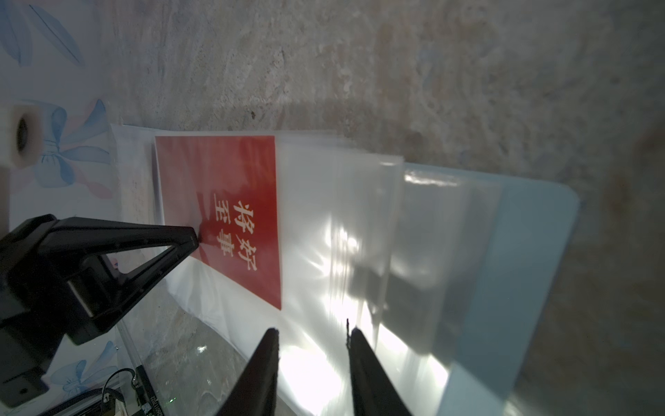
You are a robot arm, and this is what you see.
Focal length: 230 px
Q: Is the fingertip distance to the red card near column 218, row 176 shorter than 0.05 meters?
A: no
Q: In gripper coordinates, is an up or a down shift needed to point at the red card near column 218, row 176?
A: up
